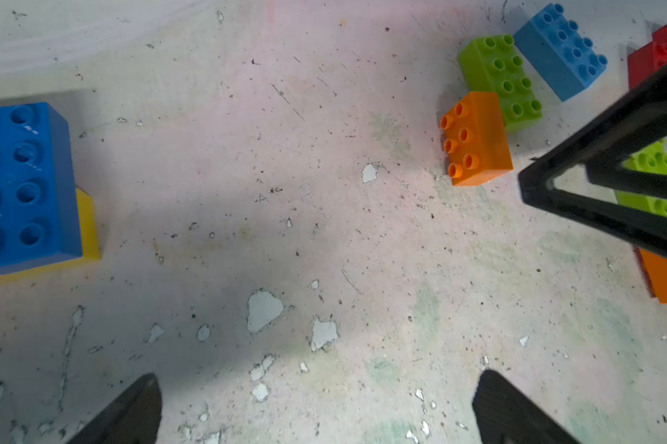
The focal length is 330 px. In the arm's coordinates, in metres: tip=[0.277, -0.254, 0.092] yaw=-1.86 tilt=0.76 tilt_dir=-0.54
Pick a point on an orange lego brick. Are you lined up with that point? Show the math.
Orange lego brick: pixel (476, 145)
Where the gripper would land, going straight down: (282, 335)
Offset right in the picture ≈ 0.108 m
Offset up in the picture ≈ 0.097 m
Picture right, in the arm's axes = (cos(yaw), sin(yaw)) = (cos(-1.86), sin(-1.86)) = (-0.285, -0.958)
Picture up, in the arm's axes = (-sin(yaw), cos(yaw)) = (0.958, -0.285)
Move = offset right · picture right + offset up · picture up = 0.108 · (-0.285, -0.958) + 0.097 · (0.958, -0.285) = (0.062, -0.131) m
New position = tip + move = (0.277, -0.254) + (0.062, -0.131) = (0.339, -0.385) m
Length of the move = √(0.062² + (-0.131)²) = 0.145 m
Lined up (within 0.02 m)? 0.145 ≥ 0.02, so no
